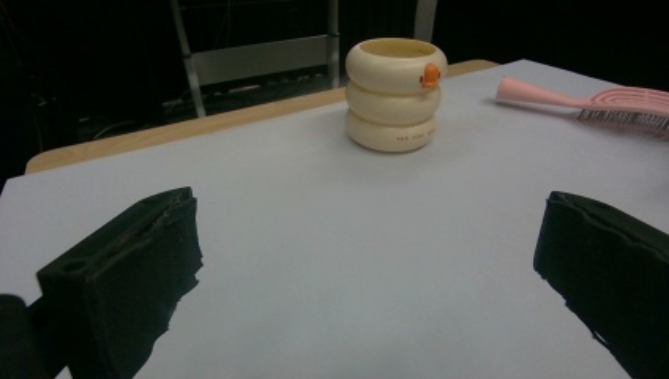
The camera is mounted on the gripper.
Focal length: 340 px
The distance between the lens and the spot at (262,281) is 23.4 cm.
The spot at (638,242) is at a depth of 6.3 cm.
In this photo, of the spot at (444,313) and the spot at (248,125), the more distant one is the spot at (248,125).
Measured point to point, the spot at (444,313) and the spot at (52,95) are 191.8 cm apart.
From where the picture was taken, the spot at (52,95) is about 151.1 cm away.
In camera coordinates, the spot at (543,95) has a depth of 44.5 cm.
